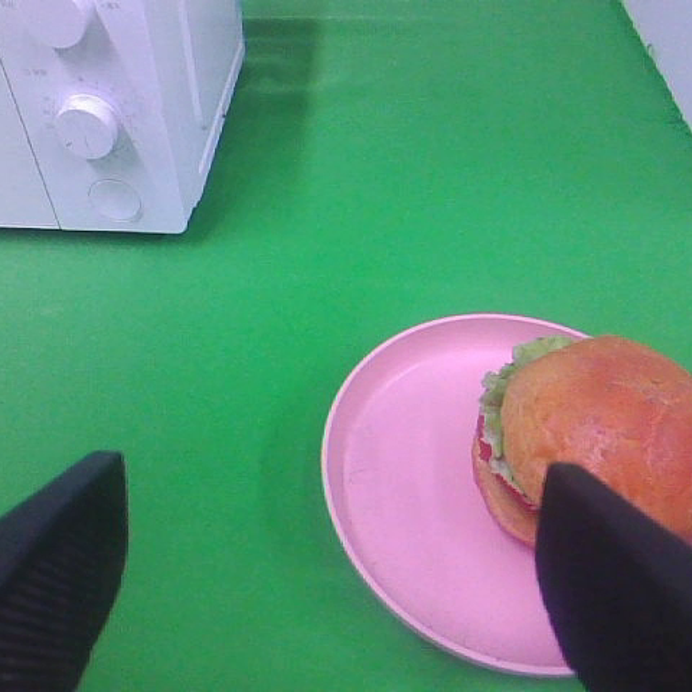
Q1. How far off is the microwave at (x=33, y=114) from the fingertips in each gripper direction?
A1. 188 millimeters to the left, then 29 millimeters up, then 384 millimeters forward

Q2. Distance from the jaw tips to the round button at (x=114, y=198) along the approach axis?
A2. 408 millimeters

Q3. The burger is to the right of the end effector, true?
A3. yes

